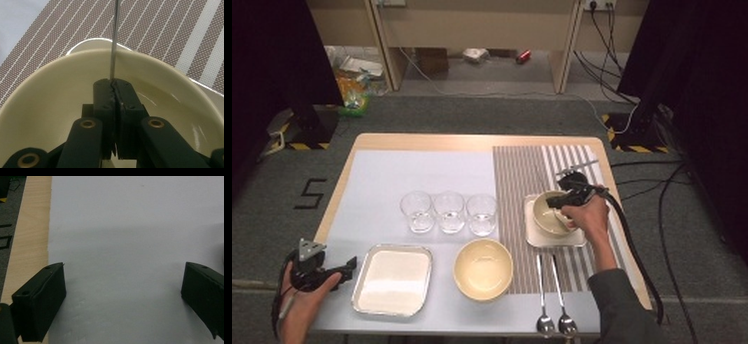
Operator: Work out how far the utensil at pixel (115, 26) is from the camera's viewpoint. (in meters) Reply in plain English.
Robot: 0.183 m from the camera.
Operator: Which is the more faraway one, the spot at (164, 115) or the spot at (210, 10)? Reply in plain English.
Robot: It's the spot at (210, 10).
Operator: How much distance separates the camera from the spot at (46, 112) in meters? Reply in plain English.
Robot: Roughly 0.118 m.
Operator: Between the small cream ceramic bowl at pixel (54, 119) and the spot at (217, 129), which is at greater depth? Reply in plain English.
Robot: Probably the small cream ceramic bowl at pixel (54, 119).
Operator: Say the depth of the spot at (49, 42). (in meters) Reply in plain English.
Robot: 0.184 m from the camera.
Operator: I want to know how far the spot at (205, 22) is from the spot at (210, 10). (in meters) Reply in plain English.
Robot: It comes to 0.015 m.
